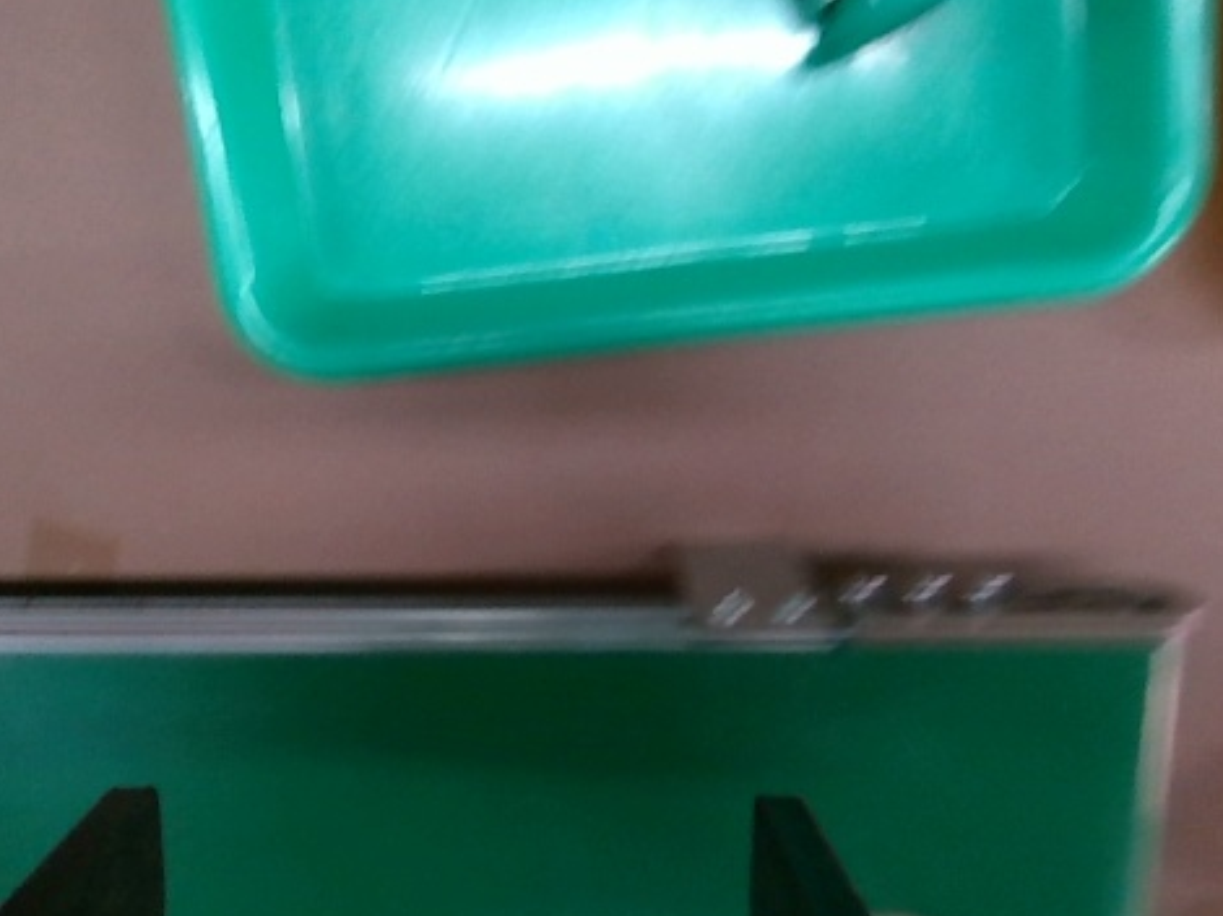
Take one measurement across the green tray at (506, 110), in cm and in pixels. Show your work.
Physical size ≈ 25.4 cm
Edges: (186, 101), (1208, 101)
Size in the image = 1208 - 186 = 1022 px
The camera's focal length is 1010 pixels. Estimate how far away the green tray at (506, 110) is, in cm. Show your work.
Distance from the camera = focal length × physical size / size in the image = 1010 × 25.4 / 1022 = 25.1 cm
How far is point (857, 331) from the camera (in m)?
0.283
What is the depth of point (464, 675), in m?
0.243
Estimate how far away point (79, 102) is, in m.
0.284
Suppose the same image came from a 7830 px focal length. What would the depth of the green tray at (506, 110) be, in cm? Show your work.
Distance from the camera = focal length × physical size / size in the image = 7830 × 25.4 / 1022 = 194.6 cm
